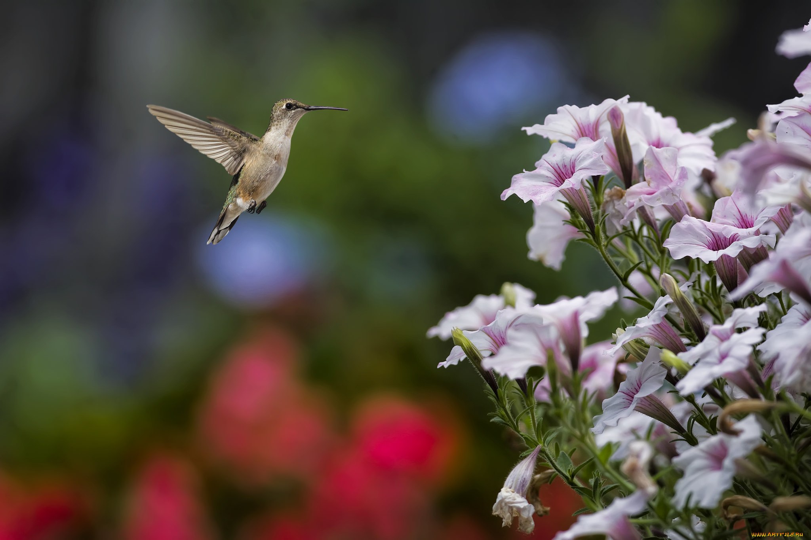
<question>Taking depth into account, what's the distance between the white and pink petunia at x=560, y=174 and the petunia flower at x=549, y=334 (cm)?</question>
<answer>6.5 cm</answer>
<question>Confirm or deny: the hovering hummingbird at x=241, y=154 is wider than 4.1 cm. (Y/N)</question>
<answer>Y</answer>
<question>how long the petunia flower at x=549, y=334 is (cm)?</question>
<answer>5.6 cm</answer>
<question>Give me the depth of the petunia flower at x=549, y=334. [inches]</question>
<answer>17.5 in</answer>
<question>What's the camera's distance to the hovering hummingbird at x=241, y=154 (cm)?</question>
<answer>59.7 cm</answer>
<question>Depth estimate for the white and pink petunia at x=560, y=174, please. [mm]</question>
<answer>462 mm</answer>
